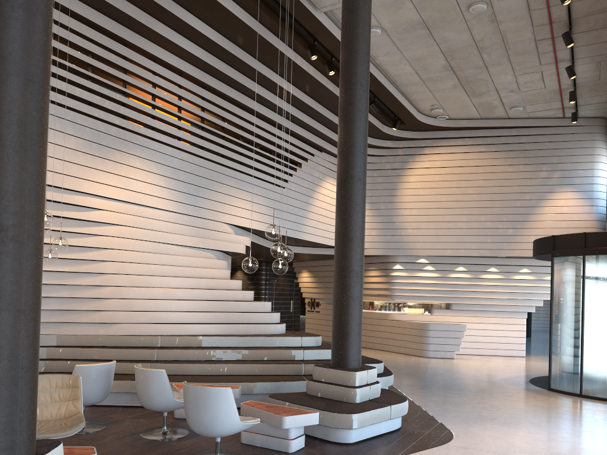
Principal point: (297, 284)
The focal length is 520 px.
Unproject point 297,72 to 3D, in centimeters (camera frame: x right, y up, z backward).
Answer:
(0, 400, -987)

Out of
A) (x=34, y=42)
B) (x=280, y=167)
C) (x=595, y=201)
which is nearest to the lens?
(x=34, y=42)

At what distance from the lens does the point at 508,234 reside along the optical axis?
43.6 feet

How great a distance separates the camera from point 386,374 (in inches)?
322

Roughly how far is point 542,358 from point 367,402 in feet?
34.1

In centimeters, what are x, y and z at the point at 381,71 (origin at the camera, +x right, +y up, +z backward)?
(170, 431, -1058)

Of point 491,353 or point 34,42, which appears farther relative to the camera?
point 491,353

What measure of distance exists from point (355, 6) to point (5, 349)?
5.78 meters

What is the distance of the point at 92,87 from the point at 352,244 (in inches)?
166

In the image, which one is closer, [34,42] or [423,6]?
[34,42]

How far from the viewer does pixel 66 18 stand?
690 cm

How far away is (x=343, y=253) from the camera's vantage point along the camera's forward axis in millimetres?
6387

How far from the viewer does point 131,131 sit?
7.92m

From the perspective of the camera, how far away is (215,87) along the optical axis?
9.36m

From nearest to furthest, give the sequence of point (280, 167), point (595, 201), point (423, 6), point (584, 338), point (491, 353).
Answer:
1. point (423, 6)
2. point (584, 338)
3. point (280, 167)
4. point (595, 201)
5. point (491, 353)

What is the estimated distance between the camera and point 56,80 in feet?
22.0

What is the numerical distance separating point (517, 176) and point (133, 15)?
993 centimetres

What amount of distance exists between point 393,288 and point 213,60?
8.13 metres

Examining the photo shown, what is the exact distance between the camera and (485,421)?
22.4 ft

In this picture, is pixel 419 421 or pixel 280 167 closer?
pixel 419 421

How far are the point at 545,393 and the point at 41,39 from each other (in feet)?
29.6

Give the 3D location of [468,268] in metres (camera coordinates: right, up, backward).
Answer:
(4.67, 0.43, -14.25)

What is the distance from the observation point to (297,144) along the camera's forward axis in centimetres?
1218
